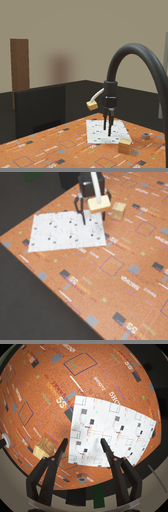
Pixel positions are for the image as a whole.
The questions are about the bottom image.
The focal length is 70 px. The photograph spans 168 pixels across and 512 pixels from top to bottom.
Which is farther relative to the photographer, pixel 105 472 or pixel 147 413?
pixel 105 472

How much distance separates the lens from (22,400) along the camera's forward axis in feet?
0.471

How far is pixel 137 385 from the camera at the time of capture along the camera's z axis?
12.3 cm

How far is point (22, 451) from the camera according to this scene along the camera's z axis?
213 mm

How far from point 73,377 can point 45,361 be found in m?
0.119

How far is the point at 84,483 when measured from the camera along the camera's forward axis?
261 mm

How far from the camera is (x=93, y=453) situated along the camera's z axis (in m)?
0.193

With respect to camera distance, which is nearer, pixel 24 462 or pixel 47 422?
pixel 47 422

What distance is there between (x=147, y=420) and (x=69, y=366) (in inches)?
11.02

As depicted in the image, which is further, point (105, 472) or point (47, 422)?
point (105, 472)

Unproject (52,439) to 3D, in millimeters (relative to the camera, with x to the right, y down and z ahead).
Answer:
(-91, 32, 182)

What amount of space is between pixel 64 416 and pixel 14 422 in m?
0.232

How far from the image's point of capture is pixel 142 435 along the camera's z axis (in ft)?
0.562

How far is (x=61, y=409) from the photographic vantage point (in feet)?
0.508

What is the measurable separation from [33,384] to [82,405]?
0.164 m

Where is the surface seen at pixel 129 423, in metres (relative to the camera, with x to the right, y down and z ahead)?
(0.127, -0.013, 0.160)

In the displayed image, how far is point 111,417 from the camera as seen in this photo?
15.8 centimetres
